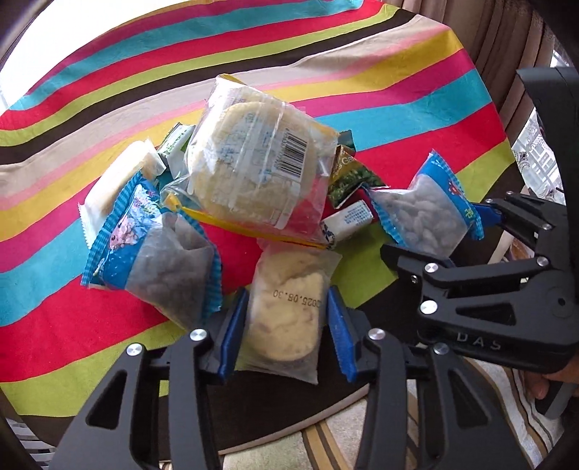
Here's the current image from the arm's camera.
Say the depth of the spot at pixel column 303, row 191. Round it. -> 10 cm
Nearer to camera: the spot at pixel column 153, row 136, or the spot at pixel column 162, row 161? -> the spot at pixel column 162, row 161
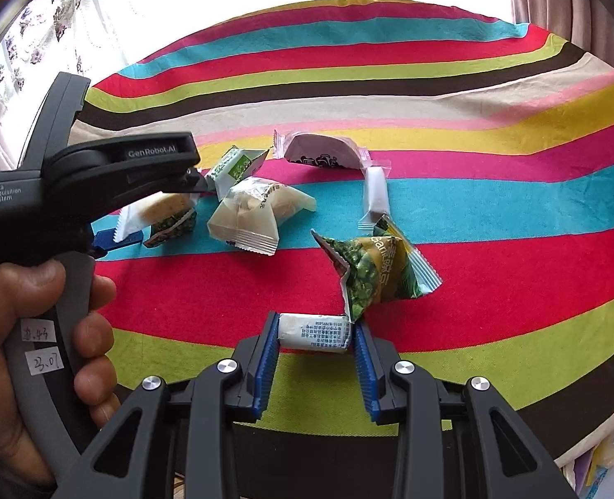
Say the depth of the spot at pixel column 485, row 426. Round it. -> 4 cm
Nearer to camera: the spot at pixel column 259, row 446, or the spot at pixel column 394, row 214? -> the spot at pixel column 259, row 446
